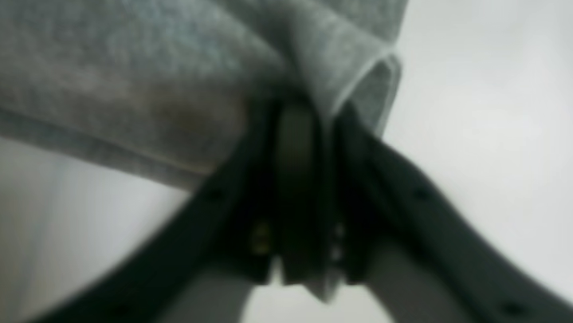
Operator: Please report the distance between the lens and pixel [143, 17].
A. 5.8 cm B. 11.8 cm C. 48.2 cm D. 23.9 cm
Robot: B. 11.8 cm
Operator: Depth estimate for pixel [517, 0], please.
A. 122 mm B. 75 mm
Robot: A. 122 mm
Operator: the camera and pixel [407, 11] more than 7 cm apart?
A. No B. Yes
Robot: B. Yes
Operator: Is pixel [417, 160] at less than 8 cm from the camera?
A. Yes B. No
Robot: B. No
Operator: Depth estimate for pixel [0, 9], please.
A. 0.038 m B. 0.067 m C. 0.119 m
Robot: C. 0.119 m
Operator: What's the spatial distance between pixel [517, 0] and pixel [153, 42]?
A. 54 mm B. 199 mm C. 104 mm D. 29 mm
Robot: C. 104 mm
